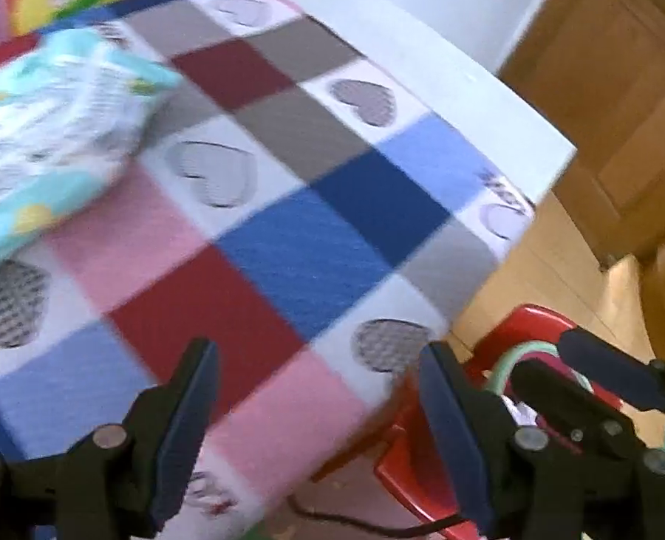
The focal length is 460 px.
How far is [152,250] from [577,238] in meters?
1.68

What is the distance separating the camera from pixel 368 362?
24.0 centimetres

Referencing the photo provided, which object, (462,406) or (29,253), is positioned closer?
(462,406)

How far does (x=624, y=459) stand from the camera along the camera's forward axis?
0.11m

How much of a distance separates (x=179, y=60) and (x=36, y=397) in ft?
0.87

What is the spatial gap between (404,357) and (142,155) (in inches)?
7.85

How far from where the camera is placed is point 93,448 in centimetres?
7.3

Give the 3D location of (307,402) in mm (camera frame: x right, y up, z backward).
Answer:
(-12, -66, -220)

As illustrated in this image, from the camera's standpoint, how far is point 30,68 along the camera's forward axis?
0.812ft

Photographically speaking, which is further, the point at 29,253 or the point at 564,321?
the point at 564,321

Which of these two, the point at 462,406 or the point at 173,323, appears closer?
the point at 462,406

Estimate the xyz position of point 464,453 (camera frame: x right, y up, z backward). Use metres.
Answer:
(0.027, -0.038, -0.085)

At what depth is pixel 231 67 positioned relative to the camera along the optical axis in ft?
1.06

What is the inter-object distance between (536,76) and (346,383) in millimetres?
1701

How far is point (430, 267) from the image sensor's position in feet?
0.93

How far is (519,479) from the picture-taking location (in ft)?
0.24

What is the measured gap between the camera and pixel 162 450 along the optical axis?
78 millimetres

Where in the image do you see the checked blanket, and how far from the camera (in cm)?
(261, 199), 26.9 cm

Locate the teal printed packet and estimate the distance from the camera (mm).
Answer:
[11, 163], 195 mm
